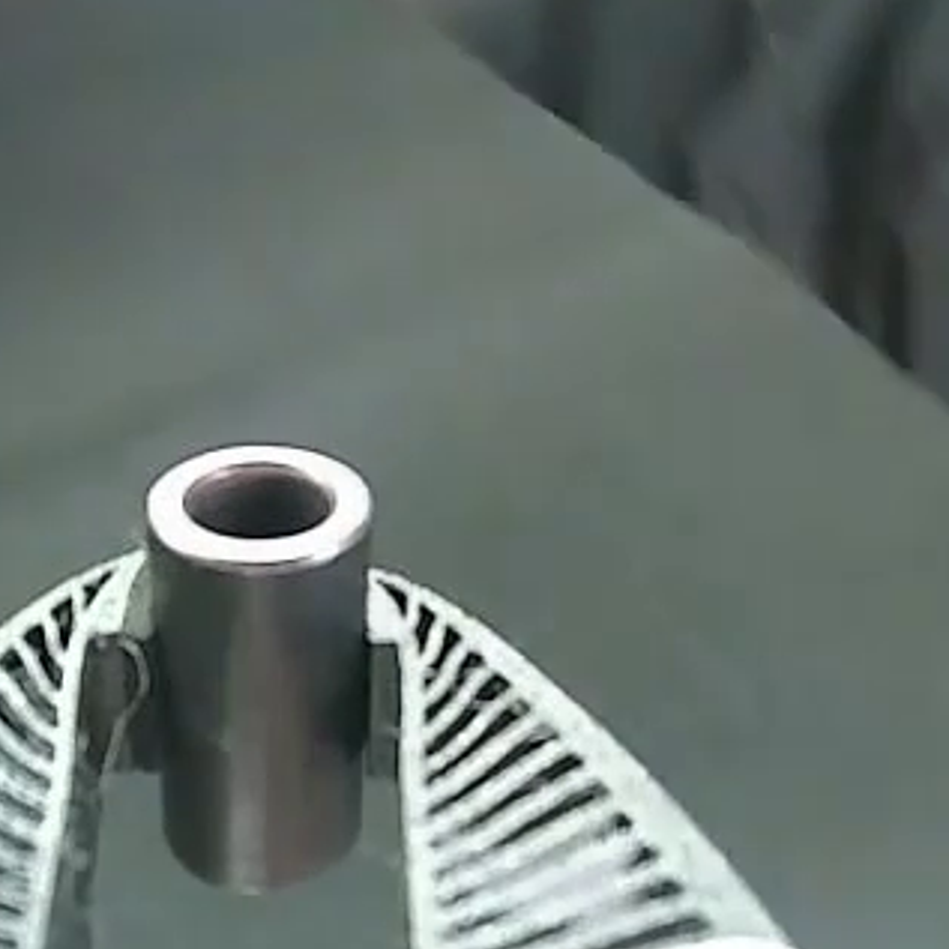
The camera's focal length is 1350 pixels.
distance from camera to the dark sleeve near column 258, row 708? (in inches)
4.6 in
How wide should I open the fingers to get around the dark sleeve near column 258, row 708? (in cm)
2.0 cm
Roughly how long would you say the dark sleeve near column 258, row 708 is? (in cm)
4.2 cm
